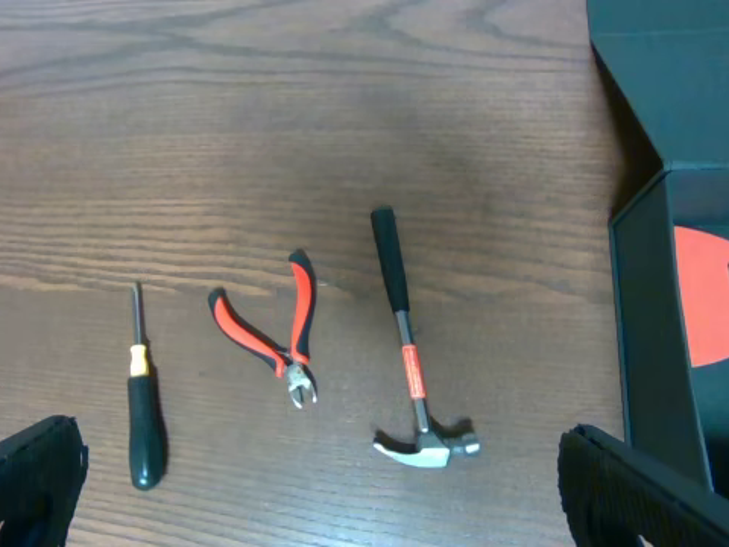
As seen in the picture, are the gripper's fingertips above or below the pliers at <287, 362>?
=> Below
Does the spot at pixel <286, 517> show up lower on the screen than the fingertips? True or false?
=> True
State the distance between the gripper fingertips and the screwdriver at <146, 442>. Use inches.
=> Around 11.2 in
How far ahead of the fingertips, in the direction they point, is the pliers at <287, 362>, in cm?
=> Around 21.5 cm
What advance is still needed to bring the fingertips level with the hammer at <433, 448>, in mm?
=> Around 160 mm
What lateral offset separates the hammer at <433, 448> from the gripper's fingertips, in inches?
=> 2.8 in to the right
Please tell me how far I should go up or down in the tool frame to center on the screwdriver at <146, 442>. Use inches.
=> 7.2 in down
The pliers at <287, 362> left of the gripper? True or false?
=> True
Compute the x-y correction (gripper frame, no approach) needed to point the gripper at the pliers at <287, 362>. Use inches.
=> 1.0 in to the left, 5.4 in down
